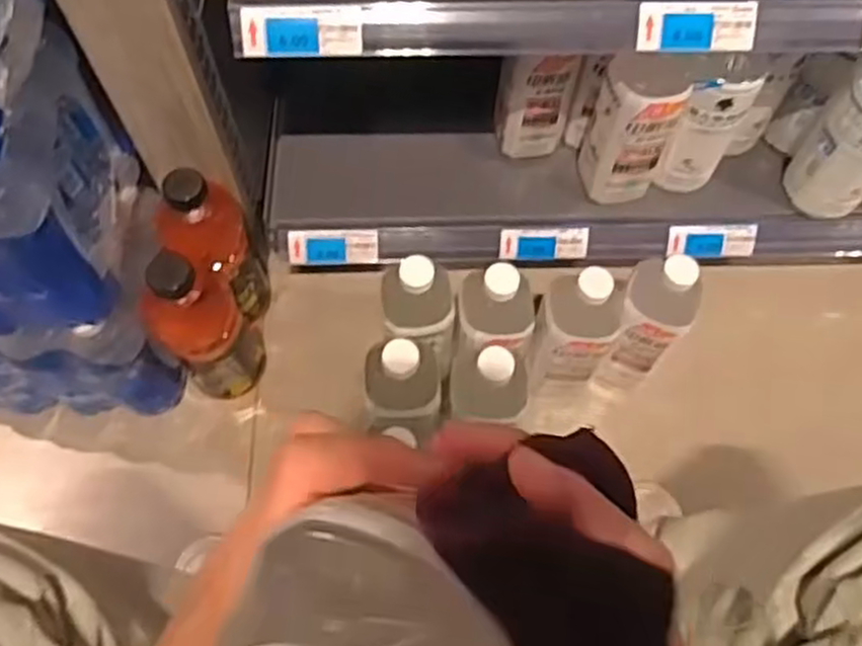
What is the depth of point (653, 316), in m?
0.767
